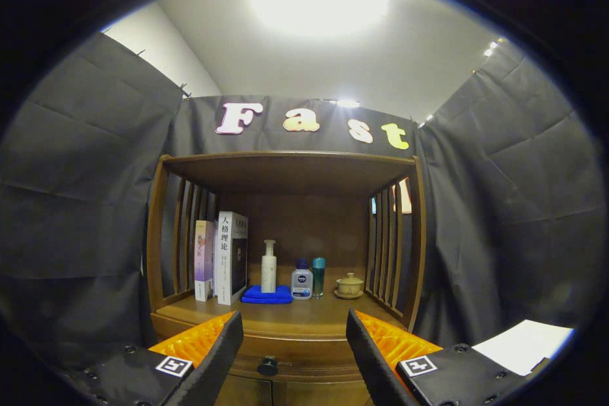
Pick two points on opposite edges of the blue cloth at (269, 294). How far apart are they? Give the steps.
Actual size ≈ 12.7 cm
Edge pixels: (243, 294), (290, 294)
Apparent size = 290 − 243 = 47 px
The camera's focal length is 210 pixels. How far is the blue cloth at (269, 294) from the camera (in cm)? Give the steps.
Depth = focal length × actual size / apparent size = 210 × 12.7 / 47 = 56.7 cm
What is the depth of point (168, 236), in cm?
84.9
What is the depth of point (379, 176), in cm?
47.8
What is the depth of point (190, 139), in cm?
107.8
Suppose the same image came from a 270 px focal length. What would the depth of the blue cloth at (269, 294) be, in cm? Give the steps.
Depth = focal length × actual size / apparent size = 270 × 12.7 / 47 = 73.0 cm
